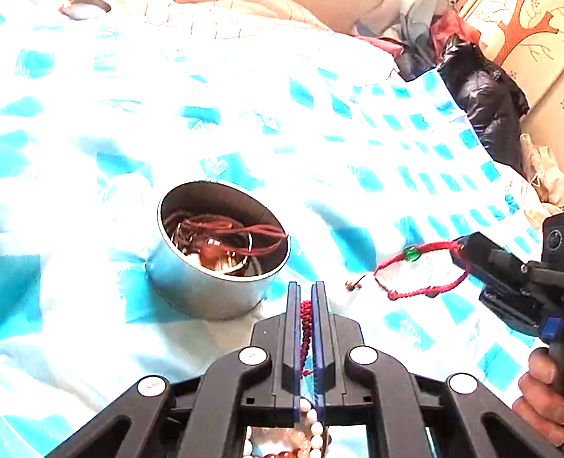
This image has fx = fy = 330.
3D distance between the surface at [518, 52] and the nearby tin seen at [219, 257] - 68.8 inches
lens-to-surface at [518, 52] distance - 43.9 inches
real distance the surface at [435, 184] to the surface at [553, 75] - 47.8 inches
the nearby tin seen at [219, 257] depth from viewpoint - 9.0 inches
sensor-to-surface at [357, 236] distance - 13.9 inches
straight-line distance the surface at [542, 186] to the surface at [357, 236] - 42.5 inches
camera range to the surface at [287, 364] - 3.1 inches
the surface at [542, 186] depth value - 36.7 inches
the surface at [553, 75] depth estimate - 39.7 inches
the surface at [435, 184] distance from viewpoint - 24.3 inches
